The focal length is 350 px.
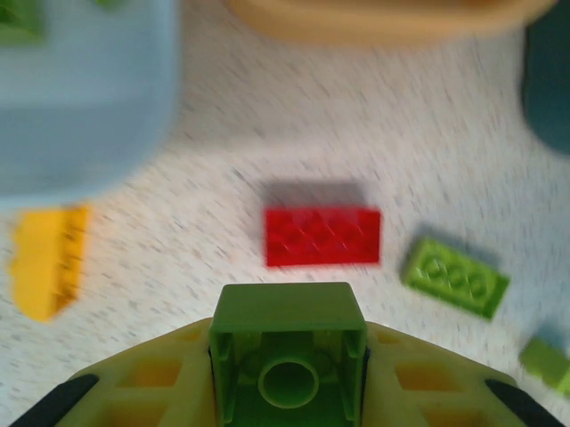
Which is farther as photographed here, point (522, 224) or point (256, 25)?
point (522, 224)

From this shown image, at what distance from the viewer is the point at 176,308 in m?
0.20

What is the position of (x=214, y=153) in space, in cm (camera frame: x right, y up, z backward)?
(-4.0, 3.3, -19.5)

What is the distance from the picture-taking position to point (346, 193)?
0.678 ft

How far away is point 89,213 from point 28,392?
111mm

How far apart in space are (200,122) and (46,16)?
0.296 ft

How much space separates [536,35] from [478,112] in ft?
0.16

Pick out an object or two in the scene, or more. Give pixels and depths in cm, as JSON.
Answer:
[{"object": "yellow lego", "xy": [44, 260], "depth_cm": 16.1}, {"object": "flat green lego", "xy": [455, 277], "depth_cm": 21.0}, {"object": "red lego", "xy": [322, 236], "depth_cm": 18.5}, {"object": "small green lego", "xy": [288, 312], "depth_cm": 8.1}]

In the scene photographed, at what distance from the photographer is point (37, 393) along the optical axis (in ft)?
0.65

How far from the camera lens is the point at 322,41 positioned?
0.19 meters

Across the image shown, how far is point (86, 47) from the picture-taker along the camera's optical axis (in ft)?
0.58

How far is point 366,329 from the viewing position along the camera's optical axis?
0.242ft

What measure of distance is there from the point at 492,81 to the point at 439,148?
5.2 centimetres

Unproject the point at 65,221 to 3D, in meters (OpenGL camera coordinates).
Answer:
(-0.104, -0.004, -0.163)

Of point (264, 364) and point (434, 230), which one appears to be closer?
point (264, 364)

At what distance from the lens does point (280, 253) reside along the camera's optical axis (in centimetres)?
18.4

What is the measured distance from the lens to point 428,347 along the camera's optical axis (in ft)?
0.24
